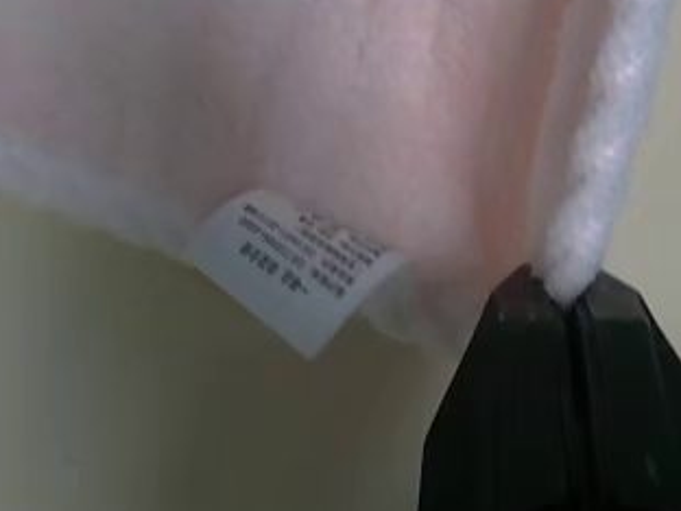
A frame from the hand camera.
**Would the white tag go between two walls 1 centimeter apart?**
No.

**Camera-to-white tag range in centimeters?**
About 16.0 centimeters.

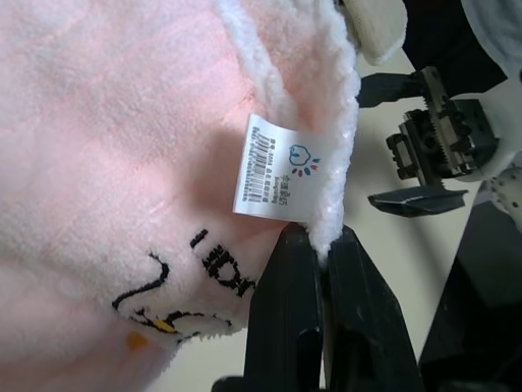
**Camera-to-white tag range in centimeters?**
About 12.1 centimeters.

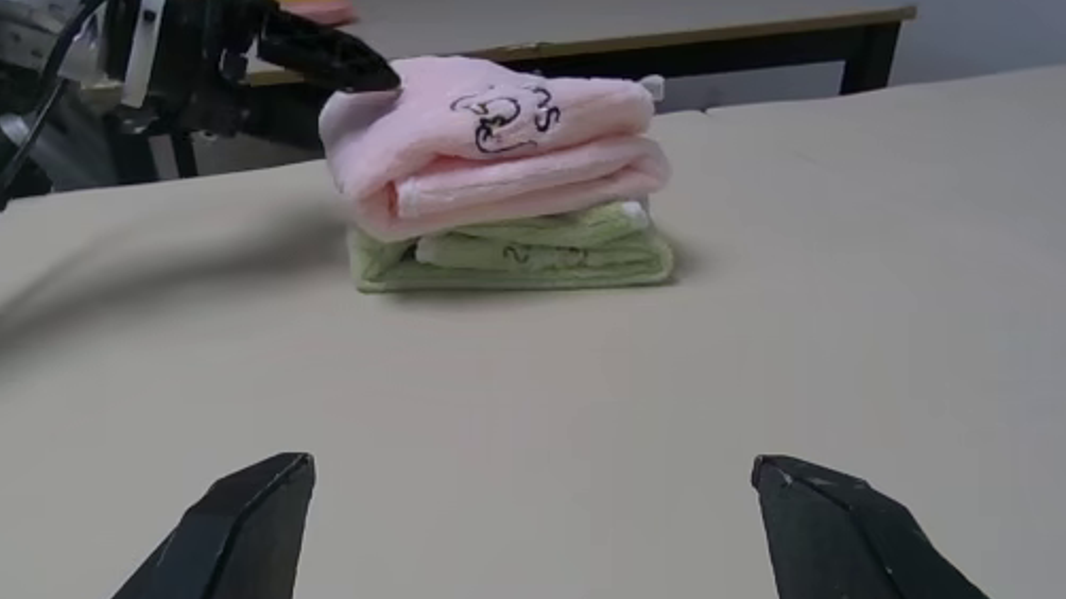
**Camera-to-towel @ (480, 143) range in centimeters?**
About 41.4 centimeters.

